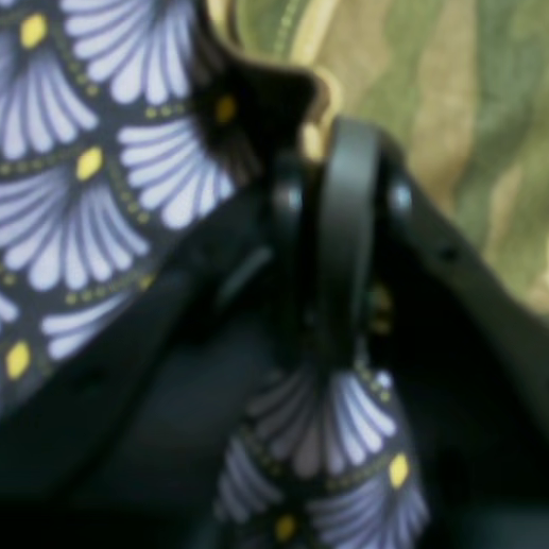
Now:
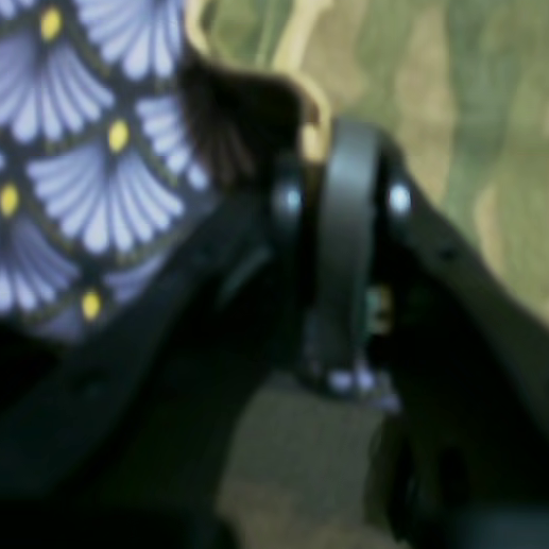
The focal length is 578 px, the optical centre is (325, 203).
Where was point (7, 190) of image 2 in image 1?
[16, 350]
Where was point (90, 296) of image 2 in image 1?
hidden
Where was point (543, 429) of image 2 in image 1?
on the gripper
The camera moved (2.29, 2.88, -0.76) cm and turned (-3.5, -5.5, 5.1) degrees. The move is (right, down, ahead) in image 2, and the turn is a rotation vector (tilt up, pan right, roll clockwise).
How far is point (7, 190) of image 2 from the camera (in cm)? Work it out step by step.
In image 1: (16, 350)
Lens distortion: small
Corrected for the turn = (16, 350) rotated by (3.5, 5.5, -5.1) degrees = (99, 330)
Parallax in y = 330 - 190 = 140 px
Pixels from centre = 330 - 203 = 127 px
Depth = (focal length × move down - pixels from centre × move ahead) / parallax = (578 × 2.88 - 127 × (-0.76)) / 140 = (1664.64 - (-96.52)) / 140 = 1761.16 / 140 = 12.6 cm
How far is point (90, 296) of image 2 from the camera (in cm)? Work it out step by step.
In image 1: hidden, so can't triangulate
Estimated depth ≈ 12.8 cm
